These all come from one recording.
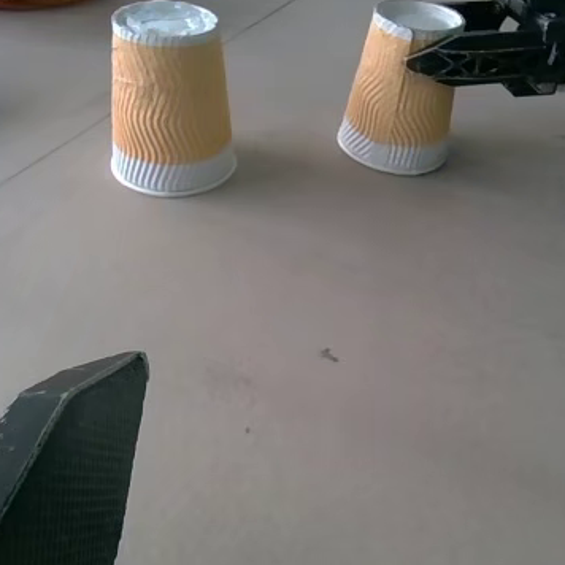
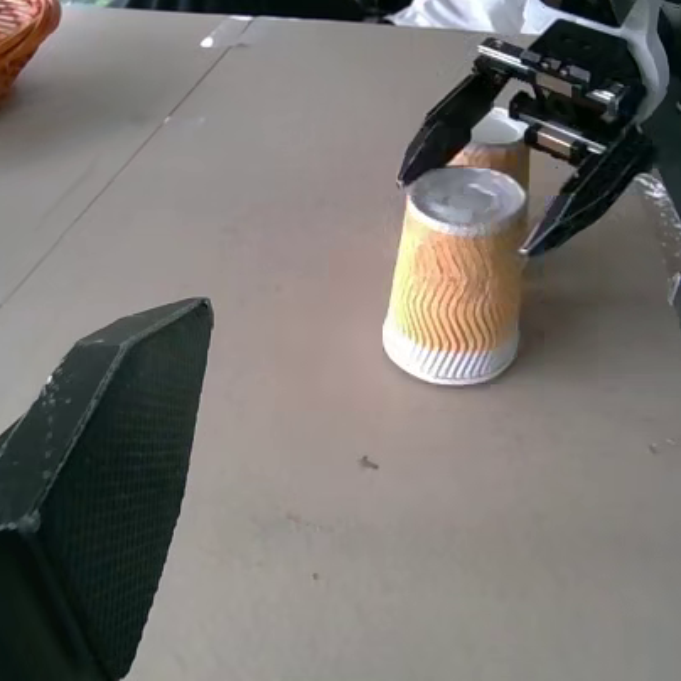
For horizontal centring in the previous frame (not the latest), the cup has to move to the right.
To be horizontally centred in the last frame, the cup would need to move left.
